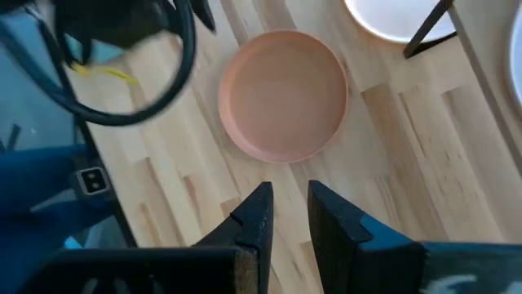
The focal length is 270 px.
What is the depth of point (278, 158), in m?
0.403
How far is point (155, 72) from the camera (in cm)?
43.9
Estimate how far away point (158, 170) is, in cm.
45.5
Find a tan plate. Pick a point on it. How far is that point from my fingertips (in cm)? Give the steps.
Where the fingertips would meet: at (291, 192), depth: about 10.9 cm
Tan plate: at (283, 91), depth: about 39.2 cm
Forward = object depth - fingertip depth = 39.2 - 10.9 = 28.3 cm
Right of the fingertips: about 1.6 cm
Down from the fingertips: about -10.2 cm
Total distance = sqrt(forward^2 + right^2 + down^2) = sqrt(28.3^2 + 1.6^2 + (-10.2)^2) = 30.1 cm
